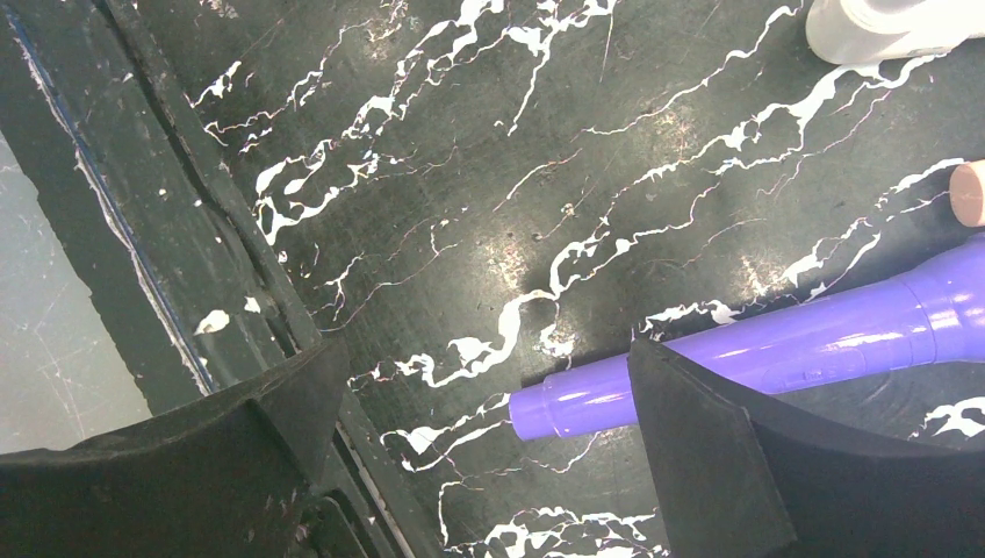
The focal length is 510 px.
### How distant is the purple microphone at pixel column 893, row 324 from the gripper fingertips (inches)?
6.2 inches

